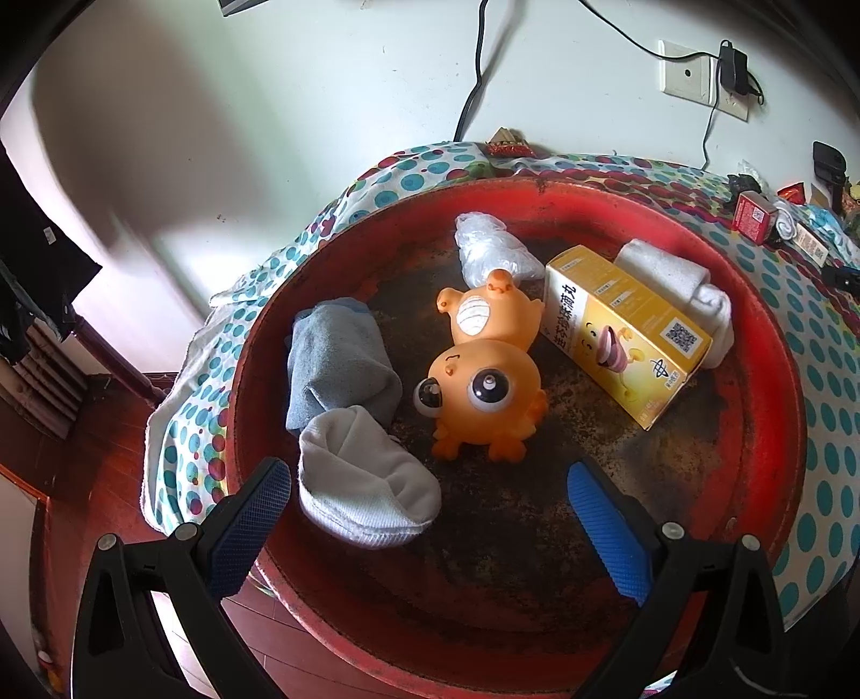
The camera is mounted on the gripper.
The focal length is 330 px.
1. Would you mind estimating how wide the orange toy at (482,391) is?
Options: 3.7 centimeters | 8.2 centimeters | 12.1 centimeters | 5.5 centimeters
5.5 centimeters
2. Give the depth of the orange toy at (482,391) relative to the camera.
Options: 5.5 centimeters | 12.0 centimeters | 8.1 centimeters | 17.6 centimeters
12.0 centimeters
